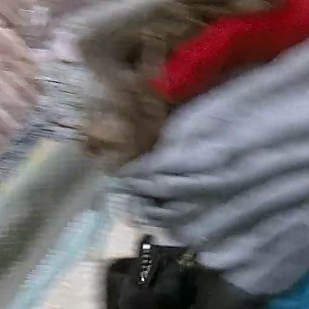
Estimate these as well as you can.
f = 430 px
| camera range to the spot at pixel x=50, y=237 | 0.659 m |
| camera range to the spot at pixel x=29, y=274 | 0.646 m |
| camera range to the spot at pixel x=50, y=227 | 0.662 m |
